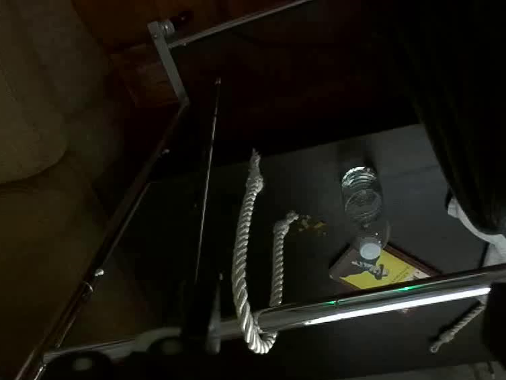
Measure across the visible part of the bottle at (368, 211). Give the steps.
Real span ≈ 5.0 cm
Edge pixels: (348, 216), (382, 208)
Apparent span = √((382 - 348)² + (216 - 208)²) = 35 px
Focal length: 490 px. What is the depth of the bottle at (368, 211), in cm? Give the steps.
Depth = focal length × real span / apparent span = 490 × 5.0 / 35 = 70.0 cm
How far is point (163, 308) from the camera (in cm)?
110.5
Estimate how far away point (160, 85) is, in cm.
117.3
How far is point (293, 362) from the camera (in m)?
1.063
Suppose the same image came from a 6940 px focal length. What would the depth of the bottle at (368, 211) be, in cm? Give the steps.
Depth = focal length × real span / apparent span = 6940 × 5.0 / 35 = 991.4 cm
